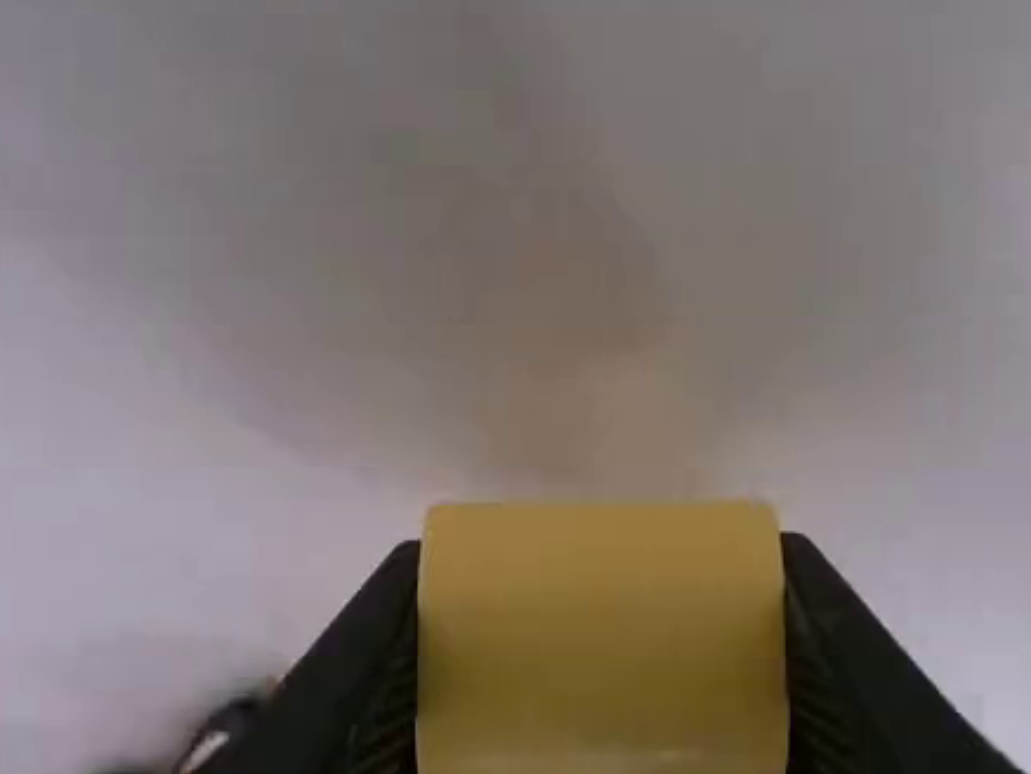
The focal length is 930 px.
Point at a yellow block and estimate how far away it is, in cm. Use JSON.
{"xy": [550, 687], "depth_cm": 6.3}
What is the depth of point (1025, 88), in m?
0.085
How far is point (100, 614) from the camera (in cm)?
14.4
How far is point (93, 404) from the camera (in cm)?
11.3
